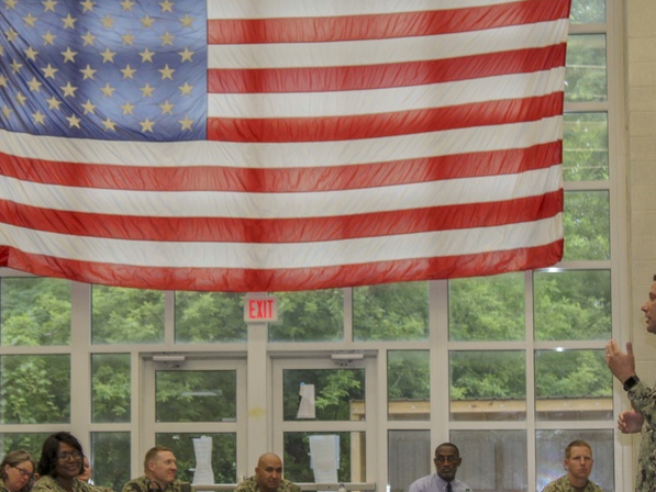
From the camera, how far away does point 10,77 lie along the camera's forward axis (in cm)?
1063

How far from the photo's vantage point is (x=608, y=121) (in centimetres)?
1084

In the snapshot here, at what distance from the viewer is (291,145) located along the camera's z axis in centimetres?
1069

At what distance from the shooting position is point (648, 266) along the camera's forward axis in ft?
33.7

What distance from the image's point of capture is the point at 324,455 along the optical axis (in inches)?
417

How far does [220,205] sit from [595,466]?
3.47 meters

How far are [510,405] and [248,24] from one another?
11.8 feet

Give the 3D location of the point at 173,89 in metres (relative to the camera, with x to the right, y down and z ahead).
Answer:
(-1.22, -1.23, 10.78)

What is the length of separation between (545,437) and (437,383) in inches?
35.7

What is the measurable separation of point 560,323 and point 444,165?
1.52 m

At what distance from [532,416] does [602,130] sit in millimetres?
2298

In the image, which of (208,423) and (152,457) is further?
(208,423)

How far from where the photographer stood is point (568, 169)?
10.8 metres

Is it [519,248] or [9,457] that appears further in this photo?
[519,248]

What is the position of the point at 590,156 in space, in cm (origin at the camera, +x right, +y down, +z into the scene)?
(204, -70, 1083)

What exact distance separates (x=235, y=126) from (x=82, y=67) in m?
1.29

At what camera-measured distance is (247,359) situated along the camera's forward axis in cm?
1073

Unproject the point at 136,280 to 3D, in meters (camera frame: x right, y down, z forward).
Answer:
(-1.47, 0.27, 10.55)

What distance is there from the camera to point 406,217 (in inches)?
414

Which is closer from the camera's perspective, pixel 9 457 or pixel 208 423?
pixel 9 457

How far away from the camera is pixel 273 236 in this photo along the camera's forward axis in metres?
10.6
